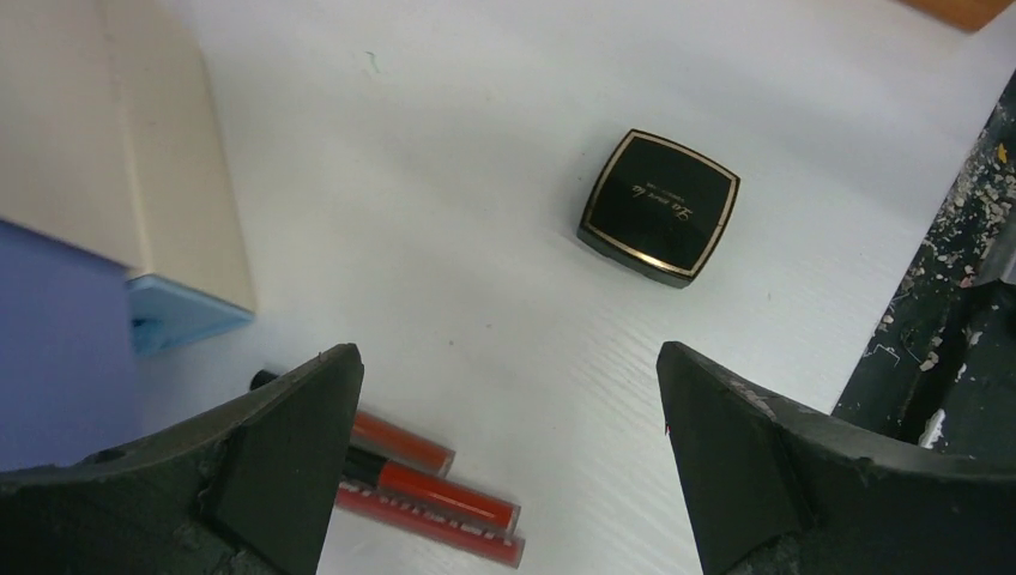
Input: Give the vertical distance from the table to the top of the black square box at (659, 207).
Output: 0.8in.
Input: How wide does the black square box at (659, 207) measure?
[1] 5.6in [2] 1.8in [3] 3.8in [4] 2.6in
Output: 4
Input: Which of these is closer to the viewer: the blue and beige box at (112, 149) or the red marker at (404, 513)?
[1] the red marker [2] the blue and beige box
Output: 2
